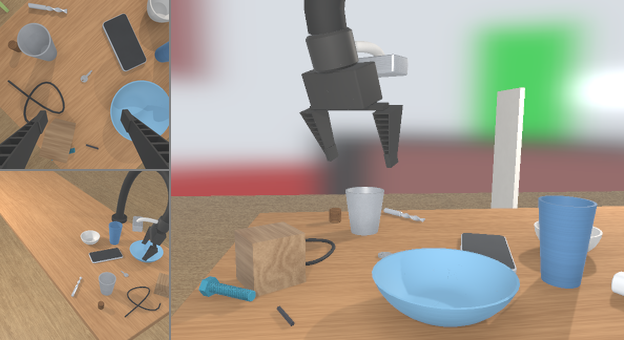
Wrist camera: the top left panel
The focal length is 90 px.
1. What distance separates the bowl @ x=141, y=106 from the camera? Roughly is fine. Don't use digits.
Twenty-six centimetres.
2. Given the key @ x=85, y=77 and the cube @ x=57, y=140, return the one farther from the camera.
The key.
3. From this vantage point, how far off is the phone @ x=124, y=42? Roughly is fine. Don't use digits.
Twenty-five centimetres.
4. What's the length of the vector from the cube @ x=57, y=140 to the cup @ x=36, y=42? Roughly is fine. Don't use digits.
Twenty-four centimetres.
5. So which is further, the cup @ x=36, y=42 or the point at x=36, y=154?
The point at x=36, y=154.
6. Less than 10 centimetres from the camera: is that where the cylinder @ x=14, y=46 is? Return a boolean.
False
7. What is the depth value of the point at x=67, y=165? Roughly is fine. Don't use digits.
Twenty-six centimetres.
